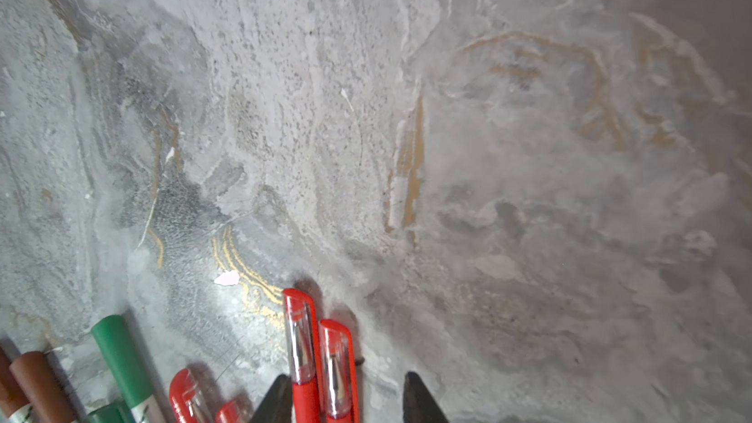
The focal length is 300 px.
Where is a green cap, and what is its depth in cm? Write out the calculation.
Location: (111, 336)
Edges: (104, 318), (143, 400)
Size in the image = sqrt((143 - 104)**2 + (400 - 318)**2) = 91 px
Actual size ~ 4.1 cm
Distance from the camera = focal length * actual size / size in the image = 300 * 4.1 / 91 = 13.5 cm
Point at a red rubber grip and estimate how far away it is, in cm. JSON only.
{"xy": [305, 393], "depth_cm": 12.5}
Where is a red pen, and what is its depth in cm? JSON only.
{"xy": [302, 328], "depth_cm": 12.7}
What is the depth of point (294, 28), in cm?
12.7
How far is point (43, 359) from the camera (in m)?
0.164
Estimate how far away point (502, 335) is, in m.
0.114
